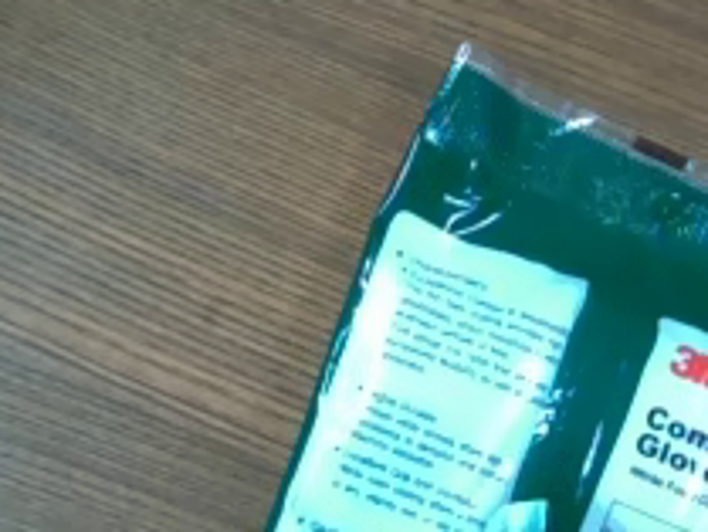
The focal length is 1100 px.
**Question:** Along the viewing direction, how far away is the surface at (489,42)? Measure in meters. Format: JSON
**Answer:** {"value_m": 0.295}

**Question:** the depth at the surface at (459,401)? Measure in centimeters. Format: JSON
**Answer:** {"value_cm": 26.7}

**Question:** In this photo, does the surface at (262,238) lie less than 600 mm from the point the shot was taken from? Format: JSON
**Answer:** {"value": true}

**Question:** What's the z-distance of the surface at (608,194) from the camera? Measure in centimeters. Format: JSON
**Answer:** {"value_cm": 28.4}

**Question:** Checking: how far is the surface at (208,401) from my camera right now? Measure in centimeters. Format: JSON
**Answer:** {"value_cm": 27.4}

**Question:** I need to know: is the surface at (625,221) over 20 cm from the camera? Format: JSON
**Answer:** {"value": true}

